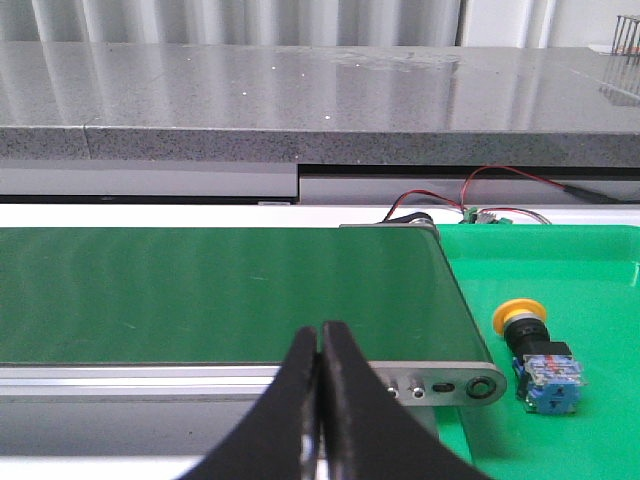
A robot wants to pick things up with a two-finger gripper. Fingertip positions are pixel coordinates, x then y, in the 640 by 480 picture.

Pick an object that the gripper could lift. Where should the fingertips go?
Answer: [[486, 363], [585, 373]]

